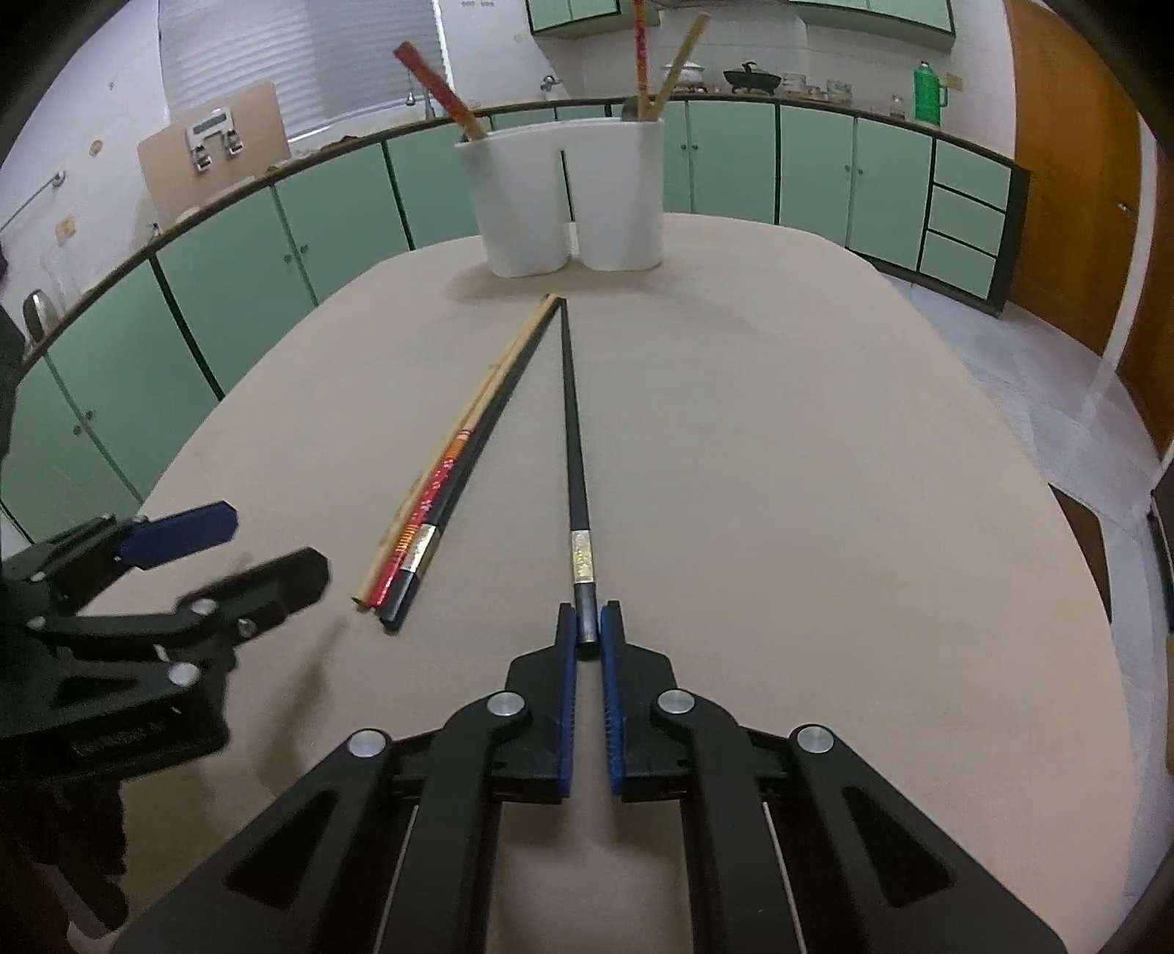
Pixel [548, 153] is 10.0cm above the work surface.
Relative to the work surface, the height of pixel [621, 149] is 9.9cm.
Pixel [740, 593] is 0.0cm above the work surface.
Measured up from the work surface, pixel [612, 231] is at 3.3cm.
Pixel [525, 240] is 3.2cm above the work surface.
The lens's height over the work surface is 12.0cm.
